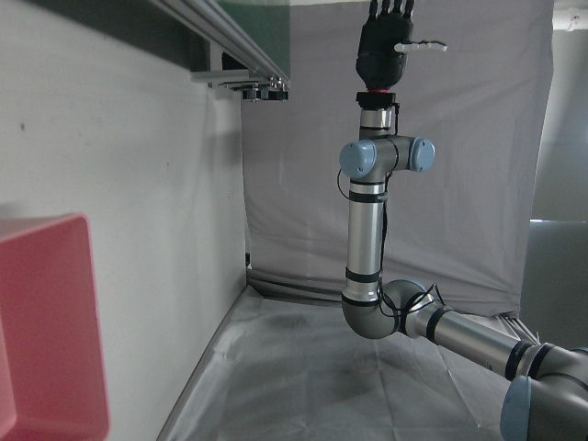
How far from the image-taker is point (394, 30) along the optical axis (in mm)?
942

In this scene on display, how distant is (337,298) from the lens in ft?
4.887

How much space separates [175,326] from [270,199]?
0.661m

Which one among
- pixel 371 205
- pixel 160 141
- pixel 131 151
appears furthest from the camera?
pixel 371 205

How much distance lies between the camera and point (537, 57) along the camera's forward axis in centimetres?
125.1

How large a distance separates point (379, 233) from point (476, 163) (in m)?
0.596

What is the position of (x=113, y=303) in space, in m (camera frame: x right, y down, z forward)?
(-0.274, 0.126, 0.639)

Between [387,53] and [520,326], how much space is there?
99.0 cm

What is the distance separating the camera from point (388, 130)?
1005 millimetres

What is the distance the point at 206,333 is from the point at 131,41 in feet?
2.311

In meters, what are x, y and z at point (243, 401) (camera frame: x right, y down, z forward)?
(-0.118, 0.415, 0.973)

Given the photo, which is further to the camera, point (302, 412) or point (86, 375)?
point (302, 412)

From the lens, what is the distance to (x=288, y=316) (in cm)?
135.3

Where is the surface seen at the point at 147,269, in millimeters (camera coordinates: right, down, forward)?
(-263, 87, 752)

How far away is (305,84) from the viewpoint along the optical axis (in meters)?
1.362

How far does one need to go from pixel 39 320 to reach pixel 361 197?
25.38 inches

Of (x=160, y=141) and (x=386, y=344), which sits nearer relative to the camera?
(x=160, y=141)

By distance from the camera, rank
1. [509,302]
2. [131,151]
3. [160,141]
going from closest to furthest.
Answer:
[131,151], [160,141], [509,302]

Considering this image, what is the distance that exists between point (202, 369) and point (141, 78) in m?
0.675

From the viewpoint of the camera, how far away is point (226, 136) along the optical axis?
4.050 ft

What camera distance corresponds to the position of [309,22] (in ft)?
4.333

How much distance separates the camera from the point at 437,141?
1.342 m

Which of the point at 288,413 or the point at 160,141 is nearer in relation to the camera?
the point at 160,141
